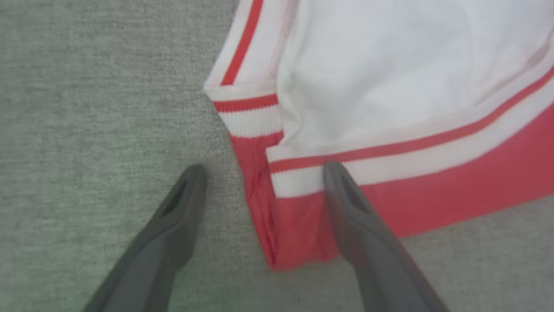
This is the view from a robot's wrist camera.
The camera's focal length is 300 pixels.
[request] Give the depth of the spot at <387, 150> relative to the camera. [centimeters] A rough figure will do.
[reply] The camera is 11 cm from the spot at <387, 150>.
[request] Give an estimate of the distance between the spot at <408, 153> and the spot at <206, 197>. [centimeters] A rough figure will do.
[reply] It's about 7 cm.
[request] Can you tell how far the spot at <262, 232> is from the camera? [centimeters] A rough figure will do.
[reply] Maybe 10 cm.
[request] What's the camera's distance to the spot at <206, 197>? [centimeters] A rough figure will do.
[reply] Around 10 cm.
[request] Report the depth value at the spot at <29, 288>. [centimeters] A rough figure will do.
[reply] 9 cm, roughly.
